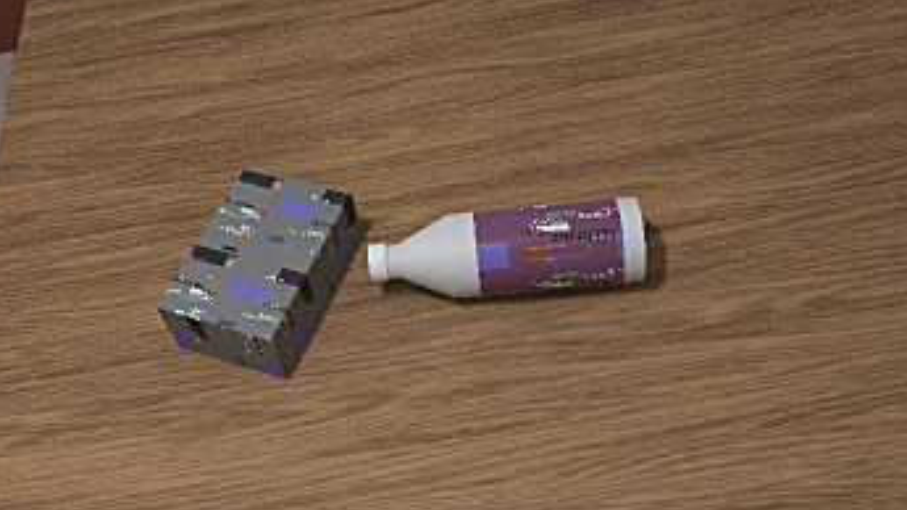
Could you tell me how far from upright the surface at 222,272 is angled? Roughly 90 degrees
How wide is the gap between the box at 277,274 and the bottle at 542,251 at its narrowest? Roughly 1.0 inches
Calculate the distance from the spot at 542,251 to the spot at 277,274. Roughly 7.8 inches
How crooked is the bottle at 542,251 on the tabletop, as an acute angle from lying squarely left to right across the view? Roughly 3 degrees
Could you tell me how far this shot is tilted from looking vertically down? Roughly 37 degrees
